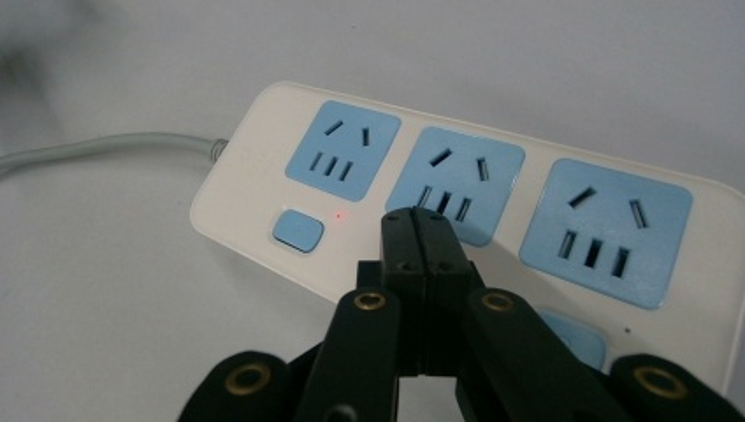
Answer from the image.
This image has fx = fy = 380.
Prompt: Tell me the move, in the camera's own directions (left/right, up/down, forward/back), that brings the small red light seen at [338, 215] to where the blue switch button seen at [301, 231] is. Use inches.
Response: 0.5 inches to the left, then 0.2 inches down, then 0.1 inches forward

Prompt: Is the blue switch button more than 1.1 inches wide from edge to edge? (Y/N)
Response: N

